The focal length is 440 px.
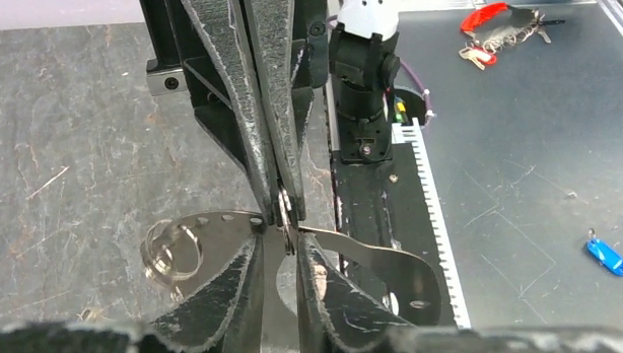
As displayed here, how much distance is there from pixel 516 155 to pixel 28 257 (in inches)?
25.37

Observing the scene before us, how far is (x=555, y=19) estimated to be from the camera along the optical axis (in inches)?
31.49

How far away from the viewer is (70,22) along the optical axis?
83.7 cm

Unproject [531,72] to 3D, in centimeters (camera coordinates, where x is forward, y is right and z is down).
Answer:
(71.6, 34.5, -16.4)

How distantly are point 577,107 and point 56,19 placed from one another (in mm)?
928

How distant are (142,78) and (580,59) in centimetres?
71.4

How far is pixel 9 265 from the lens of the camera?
1.648 ft

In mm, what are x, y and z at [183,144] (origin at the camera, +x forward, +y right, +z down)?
(623, -186, -46)

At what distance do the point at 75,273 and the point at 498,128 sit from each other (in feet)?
1.944

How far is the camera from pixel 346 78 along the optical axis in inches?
22.15

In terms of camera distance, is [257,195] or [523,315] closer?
[257,195]

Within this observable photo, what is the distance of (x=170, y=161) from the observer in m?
0.603

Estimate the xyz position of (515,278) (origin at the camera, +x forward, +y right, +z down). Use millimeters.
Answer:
(502, 228, 115)

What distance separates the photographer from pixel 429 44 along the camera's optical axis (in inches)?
30.00

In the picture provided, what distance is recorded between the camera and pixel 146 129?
639 millimetres

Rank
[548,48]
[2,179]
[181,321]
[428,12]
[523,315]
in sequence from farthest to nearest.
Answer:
[428,12], [548,48], [2,179], [523,315], [181,321]

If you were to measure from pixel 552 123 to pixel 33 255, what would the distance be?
2.355 ft

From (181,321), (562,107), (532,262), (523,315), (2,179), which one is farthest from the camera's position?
(562,107)

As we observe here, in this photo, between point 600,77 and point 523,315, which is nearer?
point 523,315

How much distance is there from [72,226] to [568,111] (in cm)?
70.8

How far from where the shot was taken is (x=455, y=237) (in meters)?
0.533

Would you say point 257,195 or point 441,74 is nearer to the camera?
point 257,195

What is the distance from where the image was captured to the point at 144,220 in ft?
1.783
